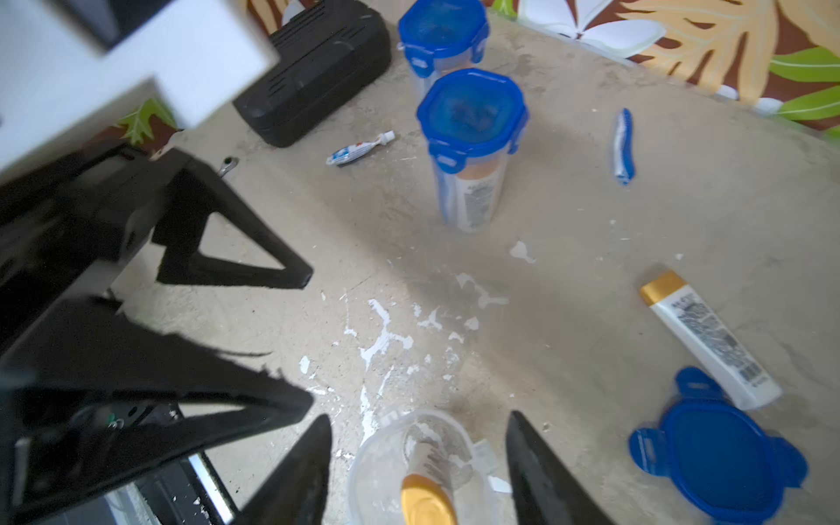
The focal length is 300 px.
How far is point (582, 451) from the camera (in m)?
0.268
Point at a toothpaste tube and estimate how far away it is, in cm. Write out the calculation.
Position in the image: (358, 150)
Edges: (326, 164), (394, 135)
Apparent size = sqrt((394 - 326)^2 + (164 - 135)^2) = 74 px
Real size ≈ 10.4 cm
Depth = focal length * real size / apparent size = 300 * 10.4 / 74 = 42.2 cm
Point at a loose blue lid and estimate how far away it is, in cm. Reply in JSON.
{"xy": [718, 460], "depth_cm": 24.9}
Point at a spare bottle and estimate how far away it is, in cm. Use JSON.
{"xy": [708, 336], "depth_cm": 26.5}
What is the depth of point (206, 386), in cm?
8.7
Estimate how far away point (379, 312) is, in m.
0.341
